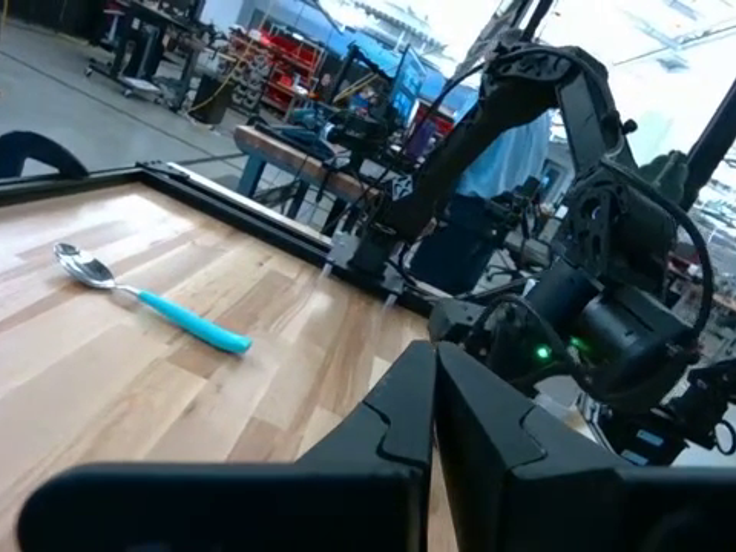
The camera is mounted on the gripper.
Between point (344, 164) and point (52, 28), the one more in the foreground is point (344, 164).
Between point (531, 427) and point (489, 97), the one more in the foreground is point (531, 427).
Between point (16, 80) and point (95, 230), the one more in the foreground is point (95, 230).
Looking through the camera, point (716, 51) is about 3.94 m away.
The estimated distance from point (531, 427) to point (52, 28) is 5.99 m.
